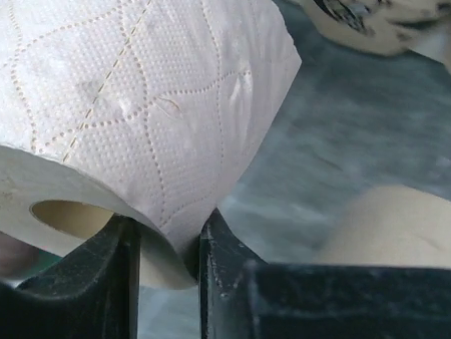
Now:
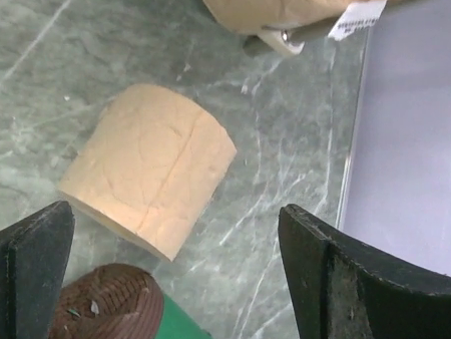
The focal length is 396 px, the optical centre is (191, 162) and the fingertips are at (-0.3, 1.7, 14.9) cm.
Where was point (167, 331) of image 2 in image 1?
out of view
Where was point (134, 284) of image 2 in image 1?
out of view
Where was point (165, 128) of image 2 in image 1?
[417, 240]
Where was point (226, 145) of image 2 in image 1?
out of view
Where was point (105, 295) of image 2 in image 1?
out of view
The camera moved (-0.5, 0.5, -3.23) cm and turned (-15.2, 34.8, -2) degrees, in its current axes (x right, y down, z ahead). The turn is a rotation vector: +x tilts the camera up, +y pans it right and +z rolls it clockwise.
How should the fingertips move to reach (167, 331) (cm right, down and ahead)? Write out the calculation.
Same point in image 1: out of view, so can't triangulate
Depth by eye ≈ 30.2 cm
Right of the camera = (x - centre x) · depth / focal length = (167 - 191) · 30.2 / 396 = -1.8 cm
Down from the camera = (y - centre y) · depth / focal length = (331 - 162) · 30.2 / 396 = 12.9 cm
Offset = (right, down, depth) - fingertips = (-1.8, 12.9, 30.2) - (-0.3, 1.7, 14.9) = (-1.5, 11.2, 15.3) cm
Would the fingertips close on that exact spot? no
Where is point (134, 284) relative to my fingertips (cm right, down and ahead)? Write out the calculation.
Same point in image 1: out of view, so can't triangulate
Depth by eye ≈ 31.4 cm
Right of the camera = (x - centre x) · depth / focal length = (134 - 191) · 31.4 / 396 = -4.5 cm
Down from the camera = (y - centre y) · depth / focal length = (284 - 162) · 31.4 / 396 = 9.7 cm
Offset = (right, down, depth) - fingertips = (-4.5, 9.7, 31.4) - (-0.3, 1.7, 14.9) = (-4.2, 8.0, 16.5) cm
Would the fingertips close on that exact spot? no
